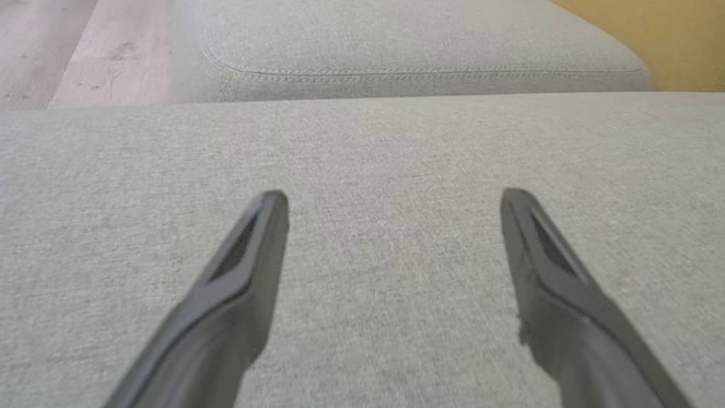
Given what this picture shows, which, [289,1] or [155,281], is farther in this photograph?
[289,1]

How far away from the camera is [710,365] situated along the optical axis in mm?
173

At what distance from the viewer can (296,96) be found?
0.49 m

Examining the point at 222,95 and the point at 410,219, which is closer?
the point at 410,219

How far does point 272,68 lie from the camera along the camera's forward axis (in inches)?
19.42

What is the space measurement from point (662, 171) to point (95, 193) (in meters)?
0.28

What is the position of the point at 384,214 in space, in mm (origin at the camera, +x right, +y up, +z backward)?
(10, -4, -228)

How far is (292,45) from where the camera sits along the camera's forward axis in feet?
1.68

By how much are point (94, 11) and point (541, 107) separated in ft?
5.51

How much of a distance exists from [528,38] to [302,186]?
17.73 inches

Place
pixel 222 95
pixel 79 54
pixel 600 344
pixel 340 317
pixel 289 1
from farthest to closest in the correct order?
pixel 79 54, pixel 289 1, pixel 222 95, pixel 340 317, pixel 600 344

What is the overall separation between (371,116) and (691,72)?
0.53 m

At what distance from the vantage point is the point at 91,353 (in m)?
0.16

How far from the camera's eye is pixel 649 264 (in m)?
0.21

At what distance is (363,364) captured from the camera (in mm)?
165

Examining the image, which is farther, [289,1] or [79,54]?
[79,54]

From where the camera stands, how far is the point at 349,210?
229 millimetres

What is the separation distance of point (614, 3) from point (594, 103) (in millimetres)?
459

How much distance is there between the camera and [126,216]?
0.22 metres

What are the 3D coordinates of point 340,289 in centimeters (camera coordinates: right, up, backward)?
(-0.7, -3.0, -19.0)

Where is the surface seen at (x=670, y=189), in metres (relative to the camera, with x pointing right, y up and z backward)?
(0.158, 0.007, -0.263)

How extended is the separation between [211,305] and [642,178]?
0.844 ft

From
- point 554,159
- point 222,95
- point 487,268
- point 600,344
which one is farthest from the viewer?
point 222,95
